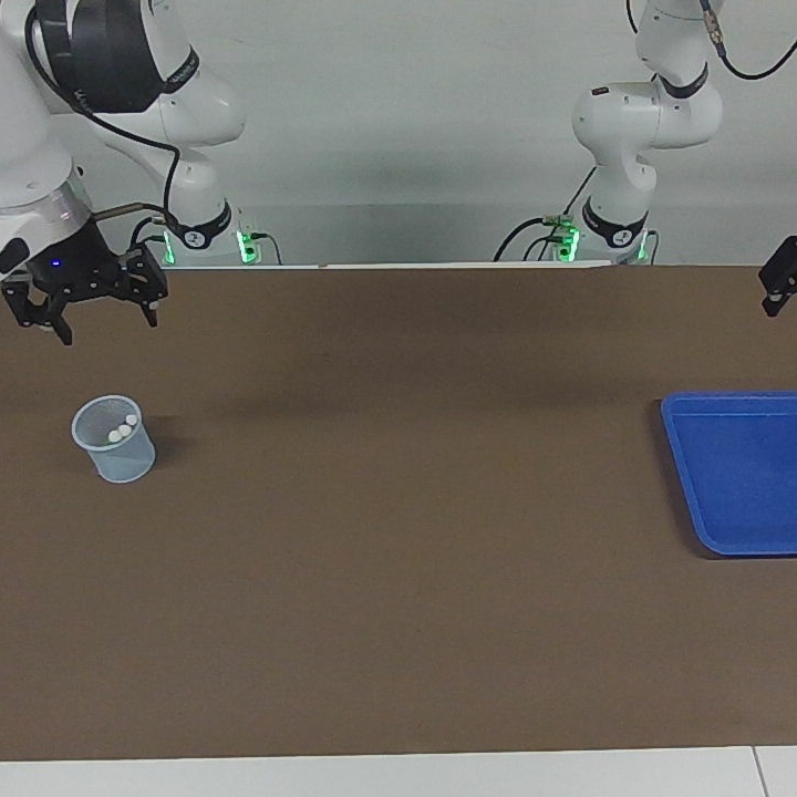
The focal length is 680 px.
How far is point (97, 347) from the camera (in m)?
1.129
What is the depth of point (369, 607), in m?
0.882
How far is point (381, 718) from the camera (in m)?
0.806
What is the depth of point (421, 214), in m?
1.937
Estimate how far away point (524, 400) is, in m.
1.081
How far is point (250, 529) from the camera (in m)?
0.944
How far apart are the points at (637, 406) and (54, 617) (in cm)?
87.9
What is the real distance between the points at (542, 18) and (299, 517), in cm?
123.2
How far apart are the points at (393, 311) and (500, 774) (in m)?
0.723
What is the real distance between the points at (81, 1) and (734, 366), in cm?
102.1
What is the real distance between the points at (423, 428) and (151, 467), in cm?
40.5
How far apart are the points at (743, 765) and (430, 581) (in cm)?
41.7
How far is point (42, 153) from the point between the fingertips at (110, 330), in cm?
24.9
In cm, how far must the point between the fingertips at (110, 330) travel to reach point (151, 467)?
29.6
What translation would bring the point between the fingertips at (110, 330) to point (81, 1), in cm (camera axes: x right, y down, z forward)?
7.5, -24.0, -21.8
